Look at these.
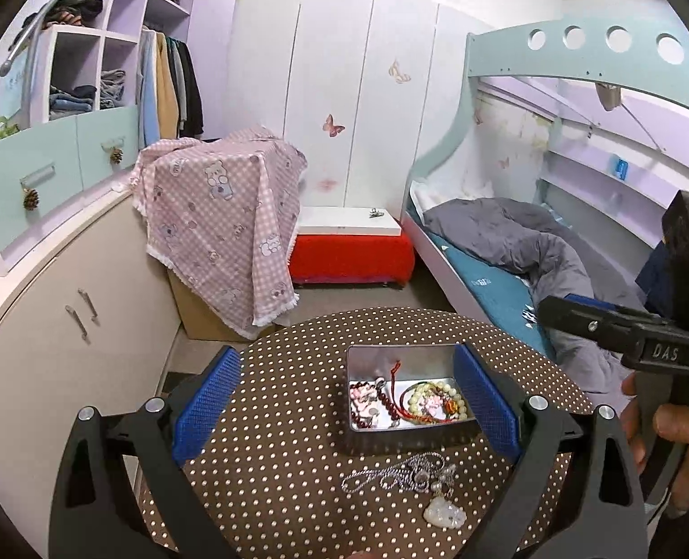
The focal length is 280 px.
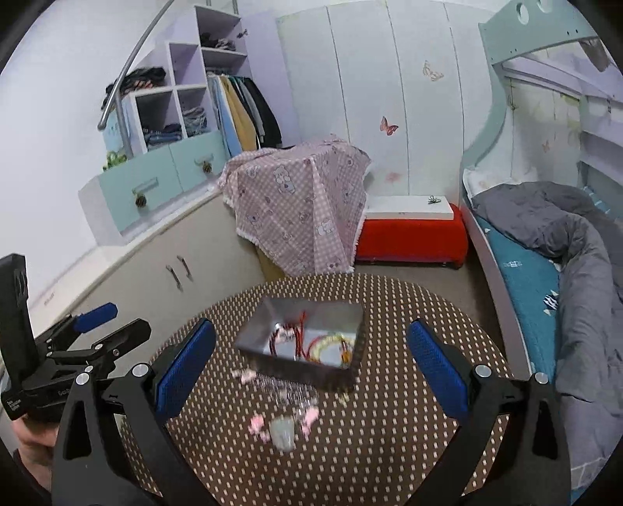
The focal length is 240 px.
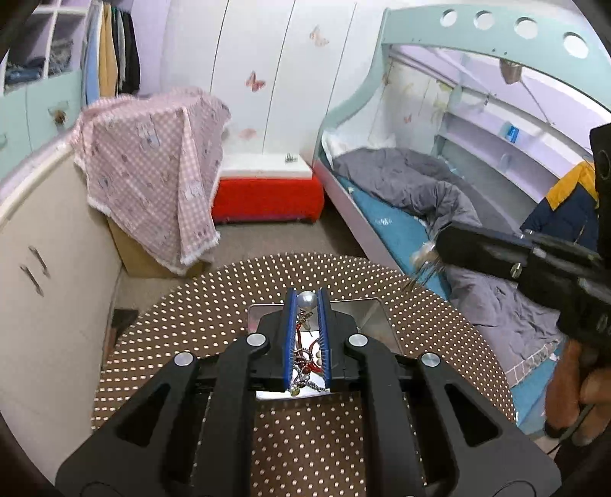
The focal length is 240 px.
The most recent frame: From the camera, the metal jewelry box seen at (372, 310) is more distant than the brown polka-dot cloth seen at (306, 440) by 8.3 cm.
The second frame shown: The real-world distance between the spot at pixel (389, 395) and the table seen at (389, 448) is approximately 6.9 cm.
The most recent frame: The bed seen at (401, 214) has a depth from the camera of 113.7 cm.
